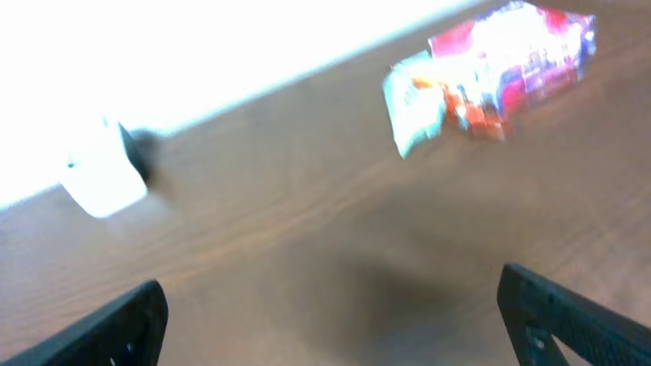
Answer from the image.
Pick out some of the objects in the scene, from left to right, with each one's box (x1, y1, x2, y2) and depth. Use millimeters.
1. white and black object: [61, 118, 150, 219]; 431 mm
2. colorful plastic snack bag: [383, 1, 596, 158]; 354 mm

